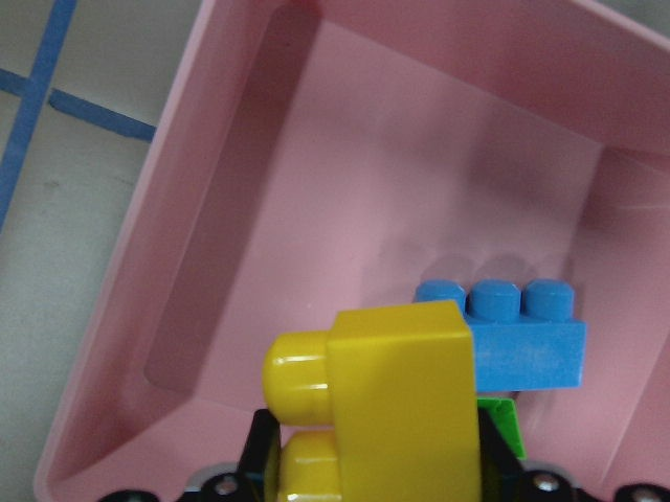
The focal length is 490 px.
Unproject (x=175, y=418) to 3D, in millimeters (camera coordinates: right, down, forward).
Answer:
(-83, 85, 249)

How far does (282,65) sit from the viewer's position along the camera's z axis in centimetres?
26.0

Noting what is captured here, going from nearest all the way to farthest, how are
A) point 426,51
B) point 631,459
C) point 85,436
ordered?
point 85,436
point 426,51
point 631,459

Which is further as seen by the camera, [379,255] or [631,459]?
[631,459]

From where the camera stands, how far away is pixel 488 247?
29.0 cm

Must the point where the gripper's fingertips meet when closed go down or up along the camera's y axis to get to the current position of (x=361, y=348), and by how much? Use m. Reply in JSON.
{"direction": "up", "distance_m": 0.031}

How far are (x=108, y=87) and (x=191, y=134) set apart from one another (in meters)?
0.093

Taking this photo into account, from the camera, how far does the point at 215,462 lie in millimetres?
134

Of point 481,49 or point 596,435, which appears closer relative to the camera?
point 481,49

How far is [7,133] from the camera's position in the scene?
247 mm

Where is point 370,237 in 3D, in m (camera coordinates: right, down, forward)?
(0.019, -0.009, 0.279)

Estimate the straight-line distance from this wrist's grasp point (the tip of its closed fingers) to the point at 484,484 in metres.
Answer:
0.038

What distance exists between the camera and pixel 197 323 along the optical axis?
0.271 meters

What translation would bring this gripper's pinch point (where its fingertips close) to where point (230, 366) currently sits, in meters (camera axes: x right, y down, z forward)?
(-0.073, 0.007, 0.116)

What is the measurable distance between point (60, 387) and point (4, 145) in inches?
5.18

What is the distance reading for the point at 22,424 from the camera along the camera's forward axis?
0.266 metres

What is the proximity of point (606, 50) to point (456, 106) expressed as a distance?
0.091 metres

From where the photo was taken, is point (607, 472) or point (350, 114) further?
point (607, 472)

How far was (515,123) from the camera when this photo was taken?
0.925 feet

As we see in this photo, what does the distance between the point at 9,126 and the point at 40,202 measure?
0.133ft

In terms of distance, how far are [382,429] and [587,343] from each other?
0.225 metres

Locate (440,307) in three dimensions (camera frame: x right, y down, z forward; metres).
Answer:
(0.032, 0.017, 0.153)

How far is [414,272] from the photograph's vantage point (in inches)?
11.24

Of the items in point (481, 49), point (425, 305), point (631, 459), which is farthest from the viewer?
point (631, 459)

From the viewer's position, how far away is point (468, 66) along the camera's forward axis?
0.832 ft

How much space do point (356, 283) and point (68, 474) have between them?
0.537ft

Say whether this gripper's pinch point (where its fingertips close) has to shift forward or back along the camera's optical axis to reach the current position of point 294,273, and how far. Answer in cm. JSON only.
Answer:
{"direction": "forward", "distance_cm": 11.5}
